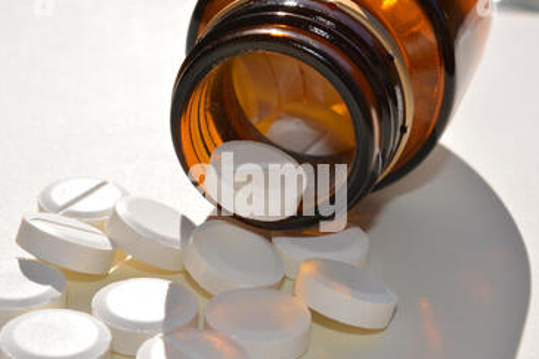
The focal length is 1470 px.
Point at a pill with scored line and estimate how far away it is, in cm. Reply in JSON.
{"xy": [65, 243], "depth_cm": 16.8}
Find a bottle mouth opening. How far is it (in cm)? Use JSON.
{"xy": [276, 115], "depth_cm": 19.2}
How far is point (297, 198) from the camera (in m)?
0.169
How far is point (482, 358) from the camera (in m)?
0.165
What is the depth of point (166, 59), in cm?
23.8
